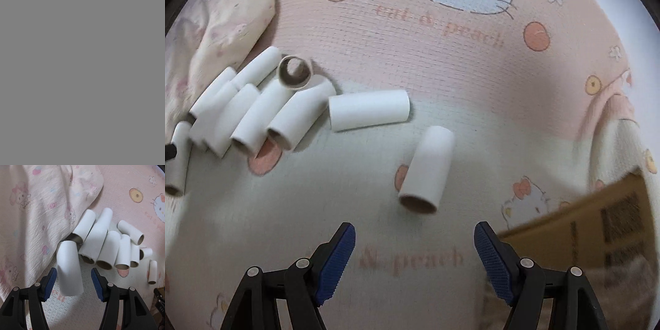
Please report the distance between the lens and pixel (80, 298). In cm, please. Digits only.
Answer: 14.6
Please report the distance between the lens and pixel (29, 223). In cm, please. Digits only.
Answer: 8.1
Please report the distance between the lens and pixel (125, 204). In cm, please. Digits only.
Answer: 23.9
